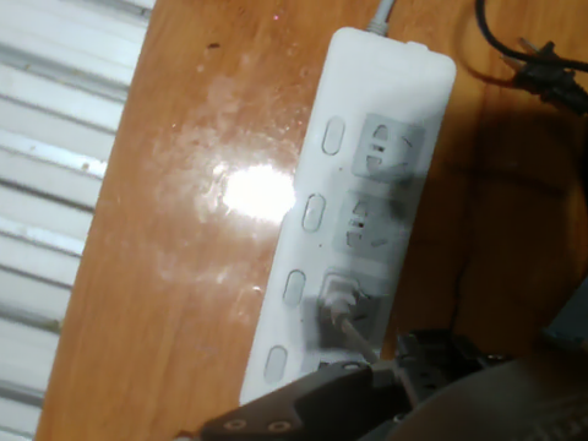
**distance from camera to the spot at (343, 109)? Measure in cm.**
29.3 centimetres

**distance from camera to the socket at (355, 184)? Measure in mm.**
296 millimetres

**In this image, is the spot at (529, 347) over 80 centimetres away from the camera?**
no

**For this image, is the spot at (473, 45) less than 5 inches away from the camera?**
no

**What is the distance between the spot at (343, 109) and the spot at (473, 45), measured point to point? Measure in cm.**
9.5 centimetres

